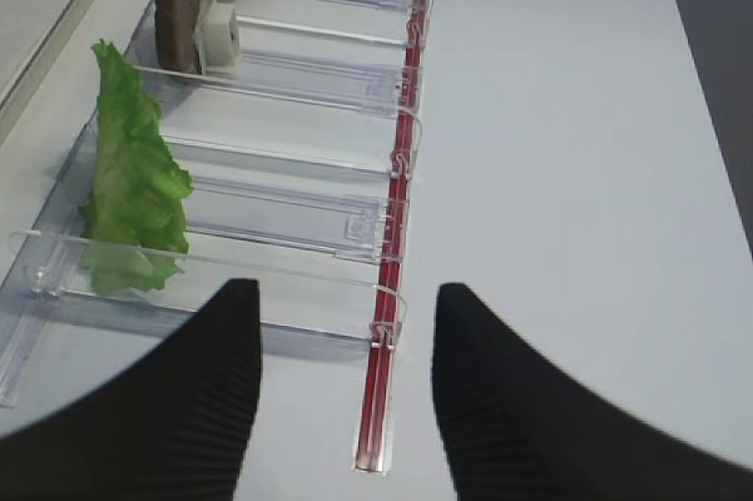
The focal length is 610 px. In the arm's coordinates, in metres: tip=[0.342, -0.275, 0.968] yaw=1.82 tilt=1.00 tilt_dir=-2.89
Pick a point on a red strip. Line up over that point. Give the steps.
Red strip: at (370, 456)
Going straight down, the gripper lands at: (351, 480)
Gap right in the image ≈ 0.009 m
Gap up in the image ≈ 0.009 m
Image right, in the arm's axes = (cos(yaw), sin(yaw)) = (cos(1.82), sin(1.82)) = (-0.247, 0.969)
Image up, in the arm's axes = (-sin(yaw), cos(yaw)) = (-0.969, -0.247)
Move = gap right * image right + gap up * image up = 0.009 * (-0.247, 0.969) + 0.009 * (-0.969, -0.247) = (-0.011, 0.006) m
Goal = tip + move = (0.342, -0.275) + (-0.011, 0.006) = (0.331, -0.269) m
Length of the move = sqrt((-0.011)^2 + 0.006^2) = 0.013 m
Lined up before moving (within 0.02 m)? 0.013 < 0.02, so yes
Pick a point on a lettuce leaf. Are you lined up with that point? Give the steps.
Lettuce leaf: at (133, 208)
Going straight down, the gripper lands at: (351, 480)
Gap right in the image ≈ -0.096 m
Gap up in the image ≈ 0.098 m
Image right, in the arm's axes = (cos(yaw), sin(yaw)) = (cos(1.82), sin(1.82)) = (-0.247, 0.969)
Image up, in the arm's axes = (-sin(yaw), cos(yaw)) = (-0.969, -0.247)
Move = gap right * image right + gap up * image up = -0.096 * (-0.247, 0.969) + 0.098 * (-0.969, -0.247) = (-0.071, -0.117) m
Goal = tip + move = (0.342, -0.275) + (-0.071, -0.117) = (0.271, -0.392) m
Length of the move = sqrt((-0.071)^2 + (-0.117)^2) = 0.137 m
Lined up (within 0.02 m)? 0.137 >= 0.02, so no
